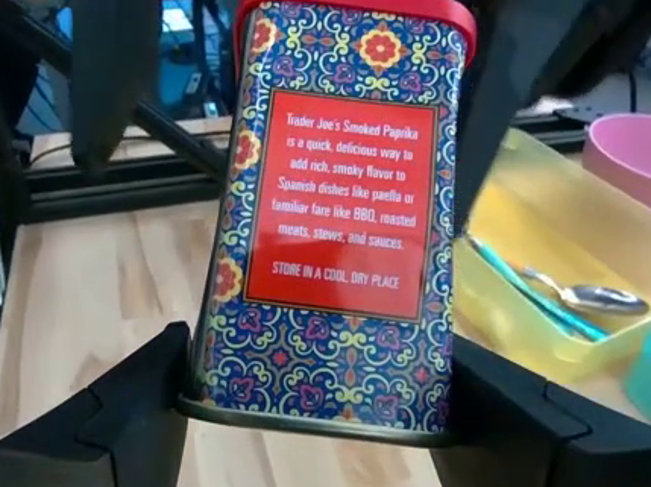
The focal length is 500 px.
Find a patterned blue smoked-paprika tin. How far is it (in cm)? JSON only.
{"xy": [322, 346], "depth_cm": 7.9}
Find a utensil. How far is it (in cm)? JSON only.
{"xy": [586, 298], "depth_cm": 41.6}
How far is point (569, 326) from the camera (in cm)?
39.6
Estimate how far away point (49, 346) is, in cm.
38.8
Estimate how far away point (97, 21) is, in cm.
11.0
